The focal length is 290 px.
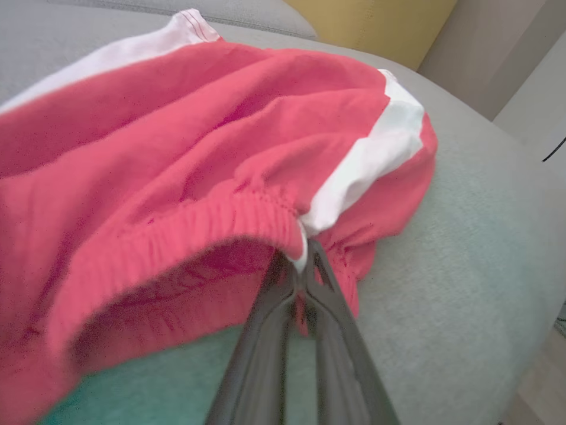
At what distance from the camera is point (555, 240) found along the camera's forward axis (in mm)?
254

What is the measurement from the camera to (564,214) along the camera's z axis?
12.04 inches

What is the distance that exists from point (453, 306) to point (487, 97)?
92.6 centimetres

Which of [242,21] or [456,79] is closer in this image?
[242,21]

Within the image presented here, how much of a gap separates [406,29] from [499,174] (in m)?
0.62

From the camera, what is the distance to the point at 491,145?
0.37 meters

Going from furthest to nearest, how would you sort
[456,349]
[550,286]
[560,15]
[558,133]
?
[558,133]
[560,15]
[550,286]
[456,349]

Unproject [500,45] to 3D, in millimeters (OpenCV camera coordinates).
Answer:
(547, -424, 697)

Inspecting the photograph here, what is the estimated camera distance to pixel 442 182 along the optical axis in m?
0.24

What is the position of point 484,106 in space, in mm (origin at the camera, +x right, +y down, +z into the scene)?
(612, -323, 845)

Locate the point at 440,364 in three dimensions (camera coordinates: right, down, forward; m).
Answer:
(0.074, 0.071, 0.126)

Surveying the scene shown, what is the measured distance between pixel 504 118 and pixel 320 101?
105.3 cm

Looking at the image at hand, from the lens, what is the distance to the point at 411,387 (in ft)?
0.38

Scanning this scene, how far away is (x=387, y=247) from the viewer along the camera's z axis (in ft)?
0.53

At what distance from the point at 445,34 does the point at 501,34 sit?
5.73 inches

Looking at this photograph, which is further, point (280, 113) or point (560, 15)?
point (560, 15)

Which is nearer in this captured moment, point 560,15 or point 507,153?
point 507,153

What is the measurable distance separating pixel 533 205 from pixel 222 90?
33.2 cm

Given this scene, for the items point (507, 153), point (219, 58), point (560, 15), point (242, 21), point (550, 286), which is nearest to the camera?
point (219, 58)

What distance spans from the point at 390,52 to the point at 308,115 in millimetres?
772

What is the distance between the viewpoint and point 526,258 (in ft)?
0.69

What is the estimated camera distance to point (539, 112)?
0.83 m

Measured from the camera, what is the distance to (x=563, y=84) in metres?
0.78
